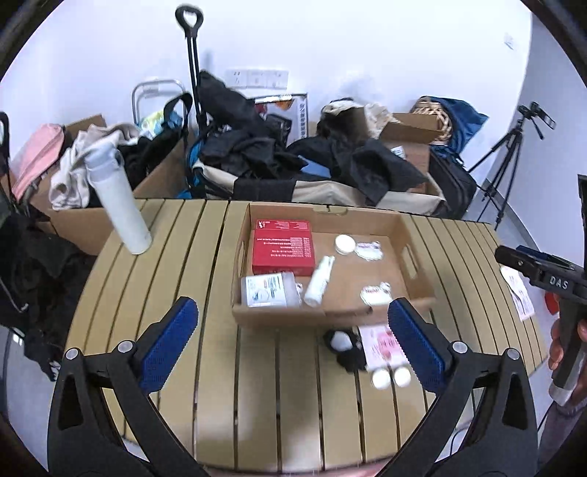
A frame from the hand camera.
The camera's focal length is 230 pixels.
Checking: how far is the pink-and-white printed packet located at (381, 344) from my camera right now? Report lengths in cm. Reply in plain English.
The pink-and-white printed packet located at (381, 344) has a depth from the camera of 29.6cm.
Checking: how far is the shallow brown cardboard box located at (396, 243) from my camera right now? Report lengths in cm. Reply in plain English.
The shallow brown cardboard box located at (396, 243) has a depth from the camera of 43.9cm.
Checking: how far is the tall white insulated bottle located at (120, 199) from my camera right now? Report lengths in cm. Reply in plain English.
The tall white insulated bottle located at (120, 199) has a depth from the camera of 29.8cm.
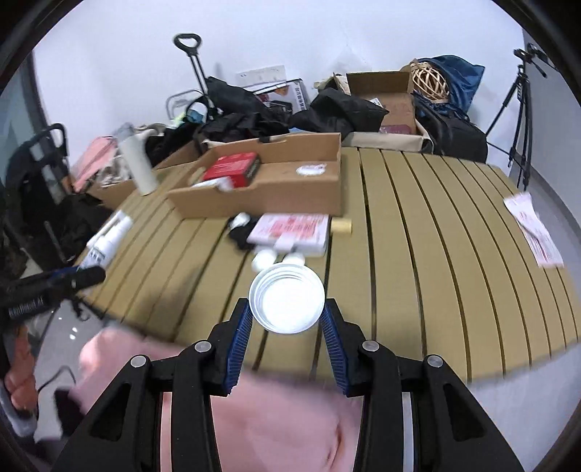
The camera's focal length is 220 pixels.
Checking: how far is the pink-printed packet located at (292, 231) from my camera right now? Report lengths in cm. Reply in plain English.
The pink-printed packet located at (292, 231) has a depth from the camera of 31.1cm.
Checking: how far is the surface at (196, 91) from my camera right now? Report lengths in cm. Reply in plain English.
The surface at (196, 91) has a depth from the camera of 91.5cm.
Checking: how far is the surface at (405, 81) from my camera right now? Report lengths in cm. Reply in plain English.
The surface at (405, 81) has a depth from the camera of 46.6cm.
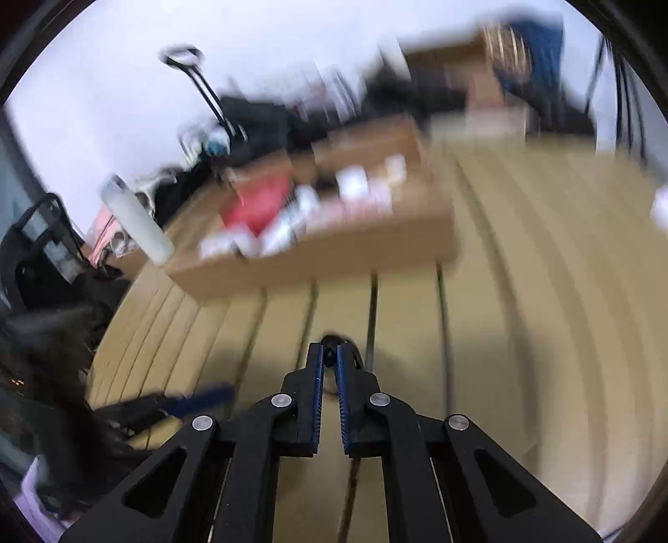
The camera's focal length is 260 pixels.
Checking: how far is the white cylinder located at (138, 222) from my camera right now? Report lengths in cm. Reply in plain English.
The white cylinder located at (138, 222) has a depth from the camera of 40.8cm.
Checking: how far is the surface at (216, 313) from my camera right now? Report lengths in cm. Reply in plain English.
The surface at (216, 313) has a depth from the camera of 29.2cm.
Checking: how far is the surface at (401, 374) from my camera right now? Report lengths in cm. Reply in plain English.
The surface at (401, 374) has a depth from the camera of 17.2cm.
